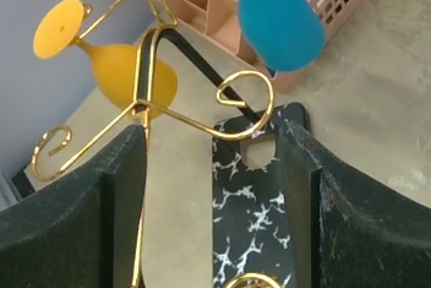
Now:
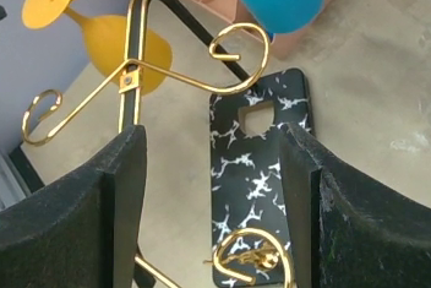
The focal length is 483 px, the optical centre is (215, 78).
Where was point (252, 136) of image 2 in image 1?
[254, 169]
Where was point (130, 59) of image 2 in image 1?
[139, 99]
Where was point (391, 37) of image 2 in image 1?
[390, 74]
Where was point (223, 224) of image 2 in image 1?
[224, 256]
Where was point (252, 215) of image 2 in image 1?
[253, 247]
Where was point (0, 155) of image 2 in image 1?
[4, 178]
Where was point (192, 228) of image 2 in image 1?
[194, 259]
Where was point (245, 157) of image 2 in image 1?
[246, 189]
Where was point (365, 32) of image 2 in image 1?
[365, 68]
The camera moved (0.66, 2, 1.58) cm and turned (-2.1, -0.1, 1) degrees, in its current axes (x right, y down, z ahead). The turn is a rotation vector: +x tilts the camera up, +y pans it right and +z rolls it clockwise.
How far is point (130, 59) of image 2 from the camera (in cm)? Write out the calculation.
Match in image 1: (139, 99)
Lens distortion: small
With the camera's turn undone = (139, 99) rotated by (2.1, 0.1, -1) degrees = (140, 83)
Parallax in y = 83 - 59 = 24 px
Pixels from centre = 83 - 78 = 5 px
Depth = (focal length · move down - pixels from centre · move ahead) / parallax = (483 · 2 - 5 · 1.58) / 24 = (966 - 7.9) / 24 = 958.1 / 24 = 39.9 cm
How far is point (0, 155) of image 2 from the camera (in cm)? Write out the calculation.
Match in image 1: (4, 178)
Lens distortion: small
With the camera's turn undone = (4, 178) rotated by (2.1, 0.1, -1) degrees = (8, 163)
Parallax in x = 8 - 0 = 8 px, too small to triangulate
Depth ≈ 88.0 cm
